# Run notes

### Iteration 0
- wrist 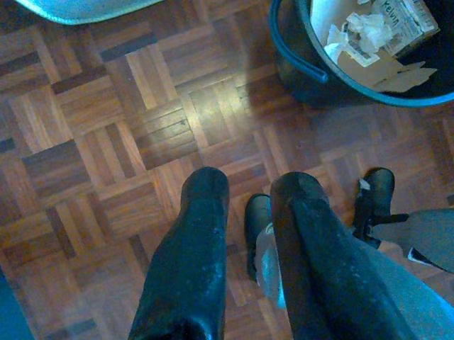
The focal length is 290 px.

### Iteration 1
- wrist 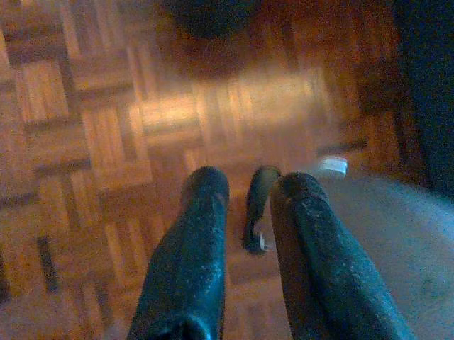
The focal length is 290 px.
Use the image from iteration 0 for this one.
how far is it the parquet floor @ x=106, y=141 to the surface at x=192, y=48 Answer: approx. 26.8cm
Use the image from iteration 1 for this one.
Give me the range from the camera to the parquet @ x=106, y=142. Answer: approx. 61.8cm
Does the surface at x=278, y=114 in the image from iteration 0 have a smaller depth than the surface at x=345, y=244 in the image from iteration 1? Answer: no
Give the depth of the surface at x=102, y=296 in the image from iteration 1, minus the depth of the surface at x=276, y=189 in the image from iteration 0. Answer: 53.9cm
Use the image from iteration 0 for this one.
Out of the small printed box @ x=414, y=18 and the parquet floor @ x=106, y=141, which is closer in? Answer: the small printed box
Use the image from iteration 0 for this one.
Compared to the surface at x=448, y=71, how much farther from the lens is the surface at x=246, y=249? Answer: approx. 22.6cm
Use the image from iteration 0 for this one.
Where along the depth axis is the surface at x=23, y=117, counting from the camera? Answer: approx. 59.8cm
